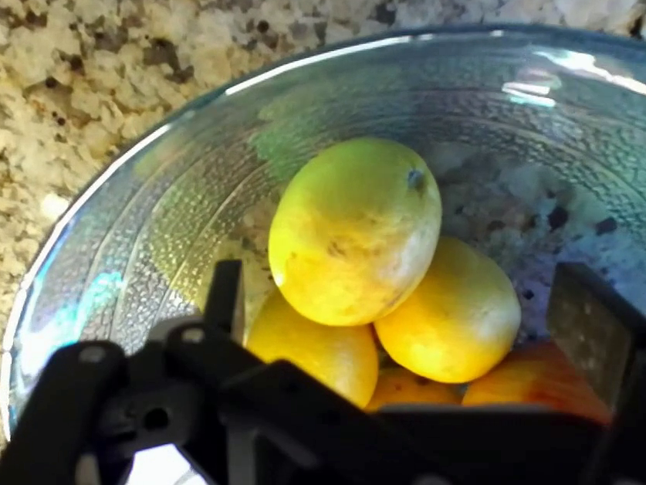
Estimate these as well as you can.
does the apple located at (534,380) sit further than 51 cm away from the lens
Yes or no?
Answer:
no
What's the z-distance of the topmost lemon located at (355,230) from the camera?
Answer:
Depth: 17.8 cm.
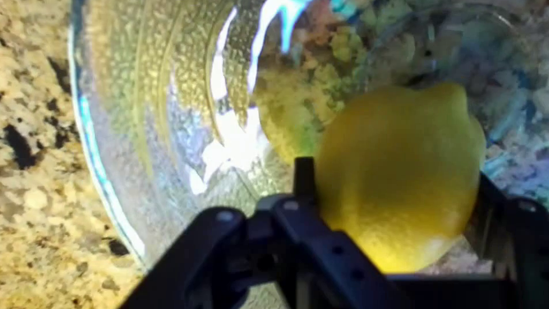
does the yellow lemon located at (397,164) sit further than 6.9 cm away from the lens
Yes or no?
Answer:
yes
What's the z-distance of the spot at (359,285) from the camera?
Answer:
Depth: 8.4 cm.
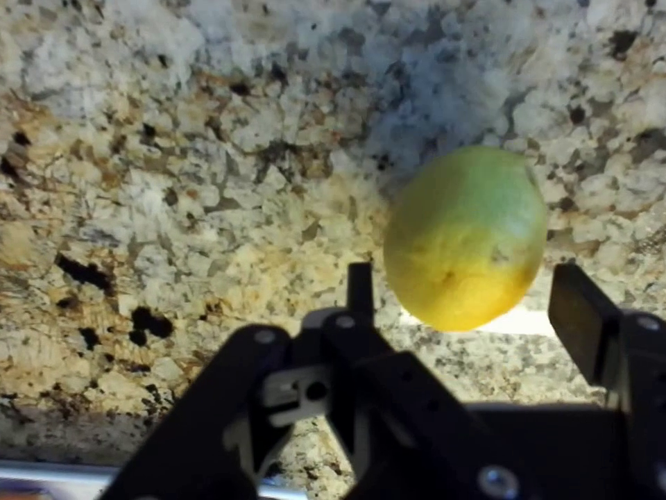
does the spot at (111,302) sit further than 18 cm away from the lens
Yes or no?
Answer:
yes
What's the z-distance of the loose lemon located at (466,236) from the camera?
Answer:
Depth: 15.5 cm.
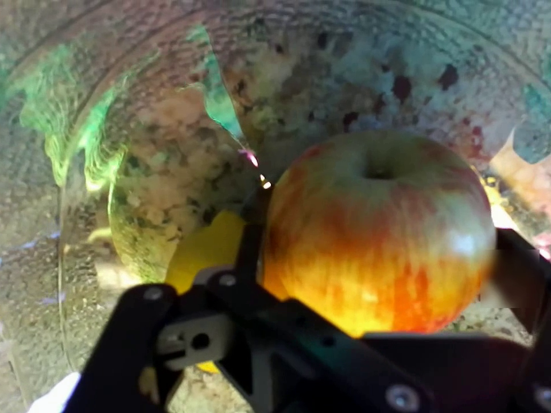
does the red-yellow apple located at (379,229) sit further than 6 cm away from the lens
Yes or no?
Answer:
yes
What's the z-distance of the spot at (375,300) from the camera?
Answer:
Depth: 12.6 cm.
